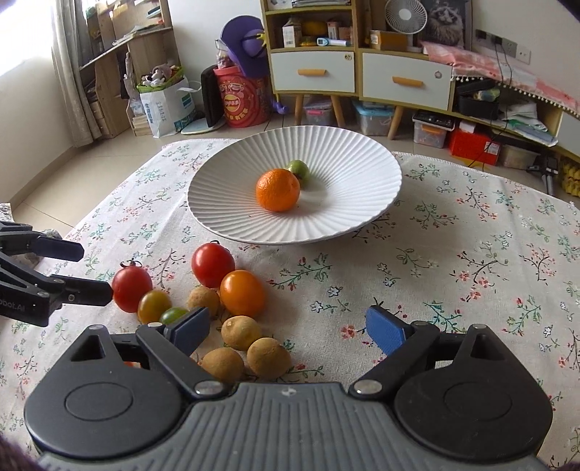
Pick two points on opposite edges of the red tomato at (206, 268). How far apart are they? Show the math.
Actual size ≈ 3.2 cm
Edges: (197, 279), (225, 248)
Size in pixels = √((225 − 197)² + (279 − 248)²) = 42 px
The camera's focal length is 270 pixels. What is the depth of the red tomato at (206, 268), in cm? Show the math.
Depth = focal length × actual size / size in pixels = 270 × 3.2 / 42 = 20.6 cm
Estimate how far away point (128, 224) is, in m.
0.293
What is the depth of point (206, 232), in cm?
26.0
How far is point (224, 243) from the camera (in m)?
0.246
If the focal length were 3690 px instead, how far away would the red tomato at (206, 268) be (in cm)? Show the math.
Depth = focal length × actual size / size in pixels = 3690 × 3.2 / 42 = 281.1 cm
